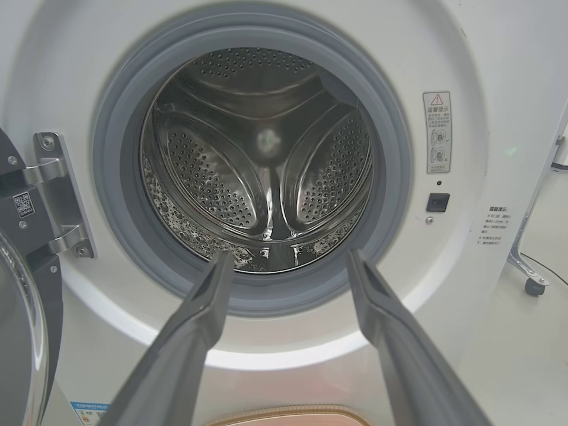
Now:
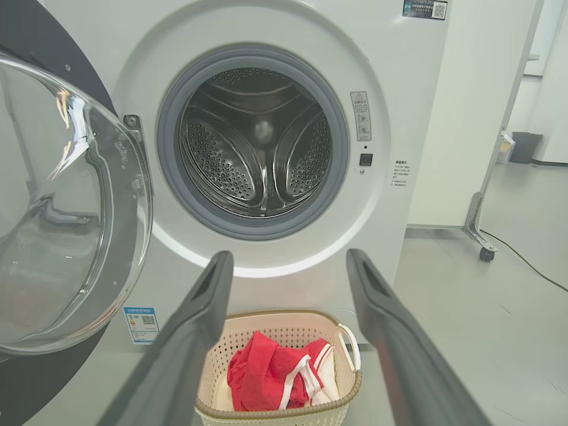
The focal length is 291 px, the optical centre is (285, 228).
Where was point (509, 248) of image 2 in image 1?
[554, 275]
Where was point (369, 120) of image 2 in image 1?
[449, 139]
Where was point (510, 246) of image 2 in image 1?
[554, 271]
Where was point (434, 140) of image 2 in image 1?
hidden
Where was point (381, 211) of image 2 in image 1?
[453, 278]
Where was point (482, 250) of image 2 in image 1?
[529, 281]
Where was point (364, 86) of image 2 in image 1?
[449, 83]
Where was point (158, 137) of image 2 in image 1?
[93, 164]
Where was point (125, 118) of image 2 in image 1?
[37, 138]
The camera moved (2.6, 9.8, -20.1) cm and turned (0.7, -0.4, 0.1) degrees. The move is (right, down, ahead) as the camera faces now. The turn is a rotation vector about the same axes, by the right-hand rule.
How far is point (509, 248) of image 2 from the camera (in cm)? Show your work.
Match in image 1: (554, 275)
Lens distortion: too large to triangulate
Estimated depth ≈ 119.9 cm
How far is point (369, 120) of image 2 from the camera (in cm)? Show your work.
Match in image 1: (449, 139)
Lens distortion: small
With the camera's turn undone = (449, 139) rotated by (-0.7, 0.4, -0.1) degrees = (451, 142)
Disparity in x = 451 − 369 = 82 px
Pixels from centre = 451 − 285 = 166 px
Depth = (focal length × move right − pixels from centre × move ahead) ÷ disparity = (291 × 2.6 − 166 × (-20.1)) ÷ 82 = (756.6 − (-3336.6)) ÷ 82 = 4093.2 ÷ 82 = 49.9 cm
